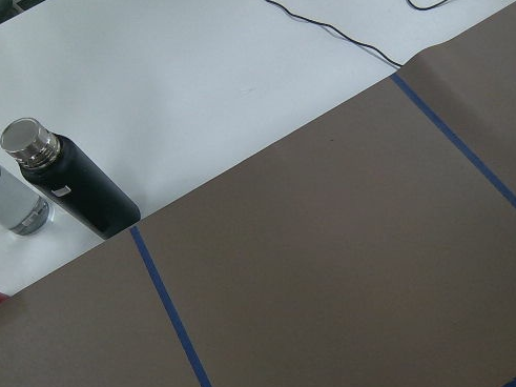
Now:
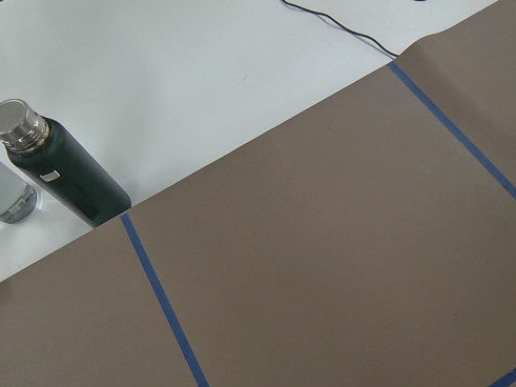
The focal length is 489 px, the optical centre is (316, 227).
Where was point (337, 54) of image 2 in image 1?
[341, 64]
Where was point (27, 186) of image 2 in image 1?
[40, 199]
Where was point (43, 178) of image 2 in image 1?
[55, 193]
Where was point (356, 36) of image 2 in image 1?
[360, 46]
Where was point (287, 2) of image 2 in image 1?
[291, 14]
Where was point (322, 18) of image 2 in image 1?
[326, 29]
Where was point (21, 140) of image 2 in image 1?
[34, 157]
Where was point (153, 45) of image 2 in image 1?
[161, 58]
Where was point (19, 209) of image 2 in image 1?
[32, 221]
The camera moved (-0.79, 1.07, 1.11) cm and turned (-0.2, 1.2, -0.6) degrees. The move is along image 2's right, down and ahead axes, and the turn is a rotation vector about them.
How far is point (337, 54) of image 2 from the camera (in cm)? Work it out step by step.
Same point in image 1: (341, 64)
Lens distortion: small
Corrected for the turn = (341, 64) rotated by (0.2, -1.2, 0.6) degrees = (332, 62)
Disparity in y = 62 - 54 = 8 px, too small to triangulate
Depth by eye ≈ 82.0 cm
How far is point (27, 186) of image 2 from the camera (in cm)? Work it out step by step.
Same point in image 1: (40, 199)
Lens distortion: small
Corrected for the turn = (40, 199) rotated by (0.2, -1.2, 0.6) degrees = (27, 194)
Disparity in y = 194 - 186 = 8 px, too small to triangulate
Depth by eye ≈ 72.9 cm
